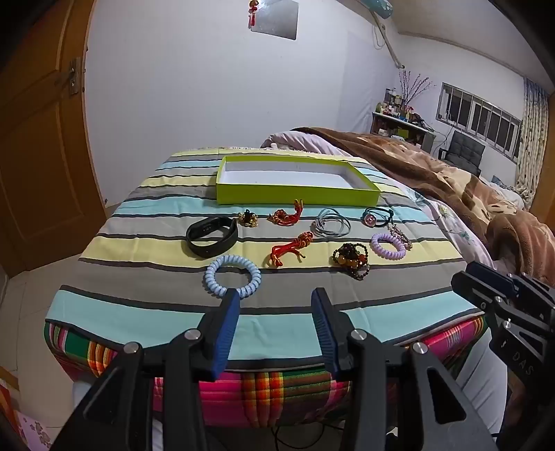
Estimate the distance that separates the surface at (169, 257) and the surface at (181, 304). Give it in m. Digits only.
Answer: 0.068
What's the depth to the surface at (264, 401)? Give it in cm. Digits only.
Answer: 12.4
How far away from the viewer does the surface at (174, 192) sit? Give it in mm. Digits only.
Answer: 340
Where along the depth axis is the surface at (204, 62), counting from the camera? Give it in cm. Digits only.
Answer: 93.7
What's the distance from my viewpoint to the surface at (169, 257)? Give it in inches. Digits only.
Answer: 8.6
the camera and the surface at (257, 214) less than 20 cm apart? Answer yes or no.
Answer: No.
